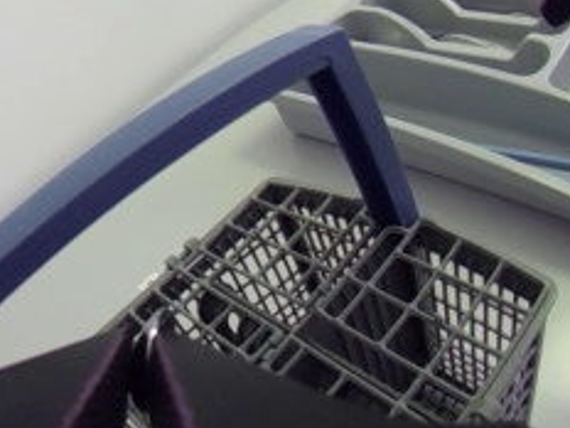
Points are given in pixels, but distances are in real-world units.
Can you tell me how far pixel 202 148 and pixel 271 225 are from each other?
0.31 metres

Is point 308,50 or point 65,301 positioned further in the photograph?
point 65,301

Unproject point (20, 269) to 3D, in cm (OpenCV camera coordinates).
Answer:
(-5.6, 1.2, 11.0)

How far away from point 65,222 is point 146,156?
2.4 centimetres

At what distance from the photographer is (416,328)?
20.6cm

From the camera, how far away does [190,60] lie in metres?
0.72

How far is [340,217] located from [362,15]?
13.85 inches

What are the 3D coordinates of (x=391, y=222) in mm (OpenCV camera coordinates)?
(41, 3, 212)

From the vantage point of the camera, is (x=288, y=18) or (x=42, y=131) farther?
(x=288, y=18)

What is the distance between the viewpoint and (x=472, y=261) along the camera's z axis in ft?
0.64

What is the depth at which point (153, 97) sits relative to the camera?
2.276 ft

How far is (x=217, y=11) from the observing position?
0.73m

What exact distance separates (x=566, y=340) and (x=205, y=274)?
202 millimetres

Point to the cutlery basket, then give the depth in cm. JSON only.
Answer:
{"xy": [369, 293], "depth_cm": 19.8}

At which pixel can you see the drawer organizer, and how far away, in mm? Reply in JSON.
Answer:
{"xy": [504, 97], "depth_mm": 389}

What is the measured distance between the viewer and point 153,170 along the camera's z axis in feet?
0.41

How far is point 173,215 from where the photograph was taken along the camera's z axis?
478 millimetres

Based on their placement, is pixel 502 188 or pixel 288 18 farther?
pixel 288 18

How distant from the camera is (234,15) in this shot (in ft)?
2.47
